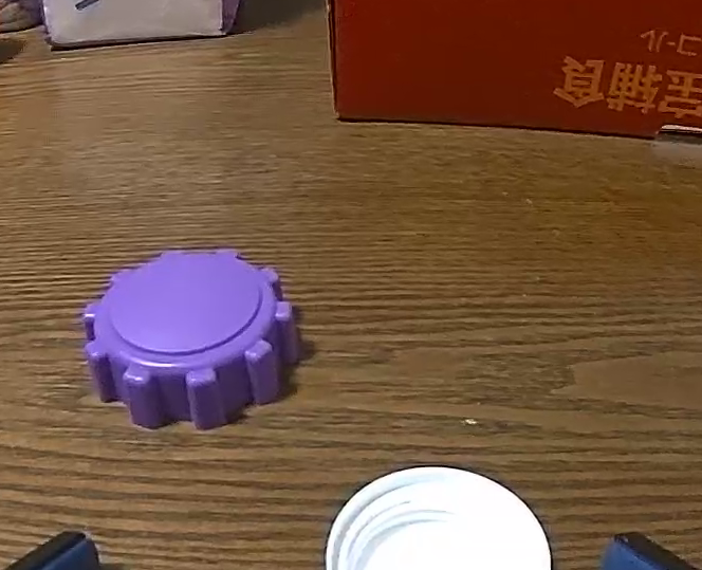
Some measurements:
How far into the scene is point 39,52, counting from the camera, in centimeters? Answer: 40.0 cm
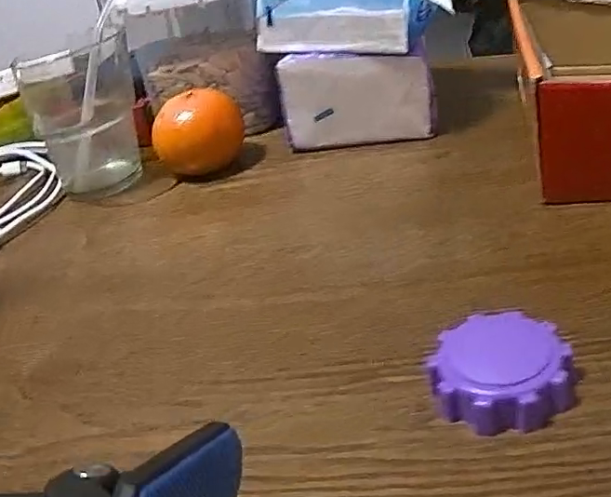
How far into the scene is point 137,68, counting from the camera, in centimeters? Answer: 53.1 cm
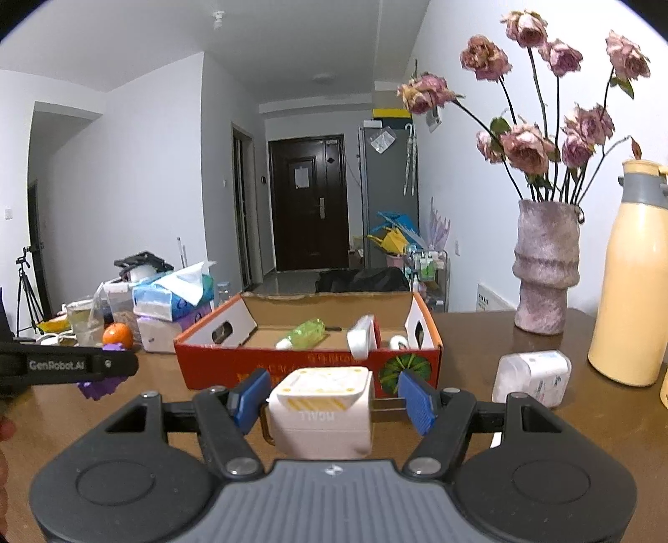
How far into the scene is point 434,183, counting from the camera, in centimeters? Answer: 225.6 cm
